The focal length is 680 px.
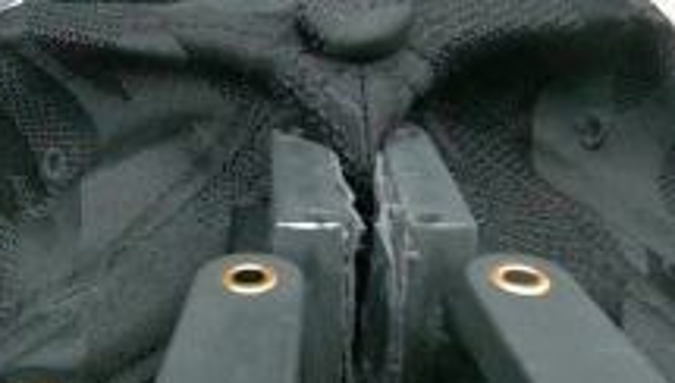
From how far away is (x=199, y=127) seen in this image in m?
0.119

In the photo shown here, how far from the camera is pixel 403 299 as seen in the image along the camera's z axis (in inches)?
3.24

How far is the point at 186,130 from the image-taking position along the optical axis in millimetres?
120

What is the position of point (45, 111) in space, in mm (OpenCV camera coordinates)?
(-56, -15, 127)

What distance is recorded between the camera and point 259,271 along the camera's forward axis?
0.075 m

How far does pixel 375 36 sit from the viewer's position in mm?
101

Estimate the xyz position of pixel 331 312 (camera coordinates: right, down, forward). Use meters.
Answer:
(-0.001, 0.014, 0.083)

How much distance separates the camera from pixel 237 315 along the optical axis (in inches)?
2.66

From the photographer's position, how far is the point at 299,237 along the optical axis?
8.1 cm

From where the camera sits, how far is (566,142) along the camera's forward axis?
0.448 feet

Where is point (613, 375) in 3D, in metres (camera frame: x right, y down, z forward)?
(0.023, 0.016, 0.062)

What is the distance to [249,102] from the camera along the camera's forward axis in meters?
0.113
